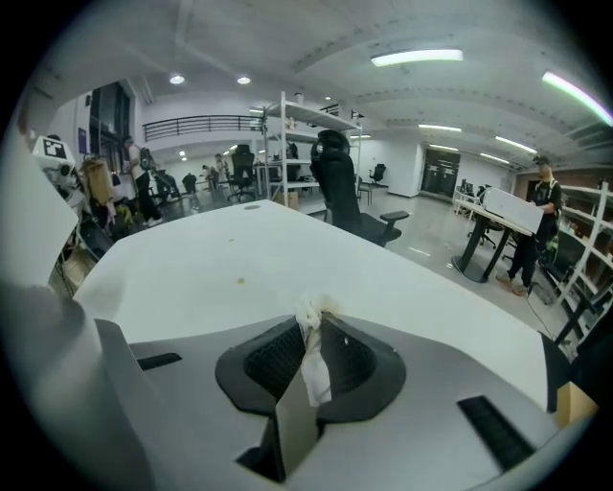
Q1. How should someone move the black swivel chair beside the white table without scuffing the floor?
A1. Roll it slowly on its casters, holding it by the backrest, rather than dragging it sideways.

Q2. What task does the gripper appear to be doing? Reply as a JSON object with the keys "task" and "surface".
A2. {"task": "holding or picking up a crumpled white item", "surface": "white table"}

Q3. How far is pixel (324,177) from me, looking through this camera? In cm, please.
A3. around 85cm

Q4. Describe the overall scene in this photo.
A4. A wide fisheye view shows a gripper over a white tabletop in a large, bright indoor workspace. Black chairs, white shelving and other desks are spread around the room, with strip lights on the ceiling. A person stands at a table on the right, and others can be seen further back on the left.

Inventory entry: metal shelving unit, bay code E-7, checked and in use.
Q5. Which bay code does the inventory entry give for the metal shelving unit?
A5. The entry gives the bay code as E-7.

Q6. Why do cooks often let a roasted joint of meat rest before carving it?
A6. Resting helps the meat hold on to its juices, so less runs out when it is cut.

